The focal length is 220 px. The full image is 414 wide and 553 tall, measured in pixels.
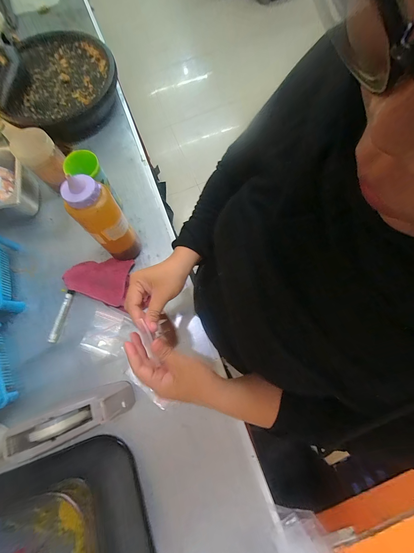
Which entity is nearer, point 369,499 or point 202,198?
point 202,198

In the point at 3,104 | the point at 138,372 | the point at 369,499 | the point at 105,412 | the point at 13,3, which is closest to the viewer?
the point at 138,372

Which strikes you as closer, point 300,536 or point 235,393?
point 235,393

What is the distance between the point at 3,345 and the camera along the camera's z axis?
0.503 m

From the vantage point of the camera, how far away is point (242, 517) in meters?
0.430

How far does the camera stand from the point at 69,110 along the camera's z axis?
64.0cm

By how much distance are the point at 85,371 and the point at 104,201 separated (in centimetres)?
39.9

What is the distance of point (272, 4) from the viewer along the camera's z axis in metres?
1.819

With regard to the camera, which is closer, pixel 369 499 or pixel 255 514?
pixel 255 514

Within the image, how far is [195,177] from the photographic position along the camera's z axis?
1.544m

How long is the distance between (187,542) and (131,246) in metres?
0.614

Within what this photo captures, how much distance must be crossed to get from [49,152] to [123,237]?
305mm

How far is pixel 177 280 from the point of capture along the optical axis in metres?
0.329

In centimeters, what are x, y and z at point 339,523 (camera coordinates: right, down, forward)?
(28.0, 52.1, 45.8)

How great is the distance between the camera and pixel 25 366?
51.0 centimetres

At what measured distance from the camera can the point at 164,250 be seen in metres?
0.573

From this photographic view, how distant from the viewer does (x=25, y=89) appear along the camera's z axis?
2.050ft

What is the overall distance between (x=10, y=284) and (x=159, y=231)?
1.260ft

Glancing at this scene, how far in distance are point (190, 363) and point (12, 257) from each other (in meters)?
0.584

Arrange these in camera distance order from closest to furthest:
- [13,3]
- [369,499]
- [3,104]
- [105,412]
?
[105,412]
[369,499]
[3,104]
[13,3]

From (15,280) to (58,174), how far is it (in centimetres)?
29.5

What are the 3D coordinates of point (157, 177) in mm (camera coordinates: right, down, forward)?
(-362, -727, 1602)

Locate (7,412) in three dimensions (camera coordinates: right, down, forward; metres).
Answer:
(-0.432, 0.295, 0.471)
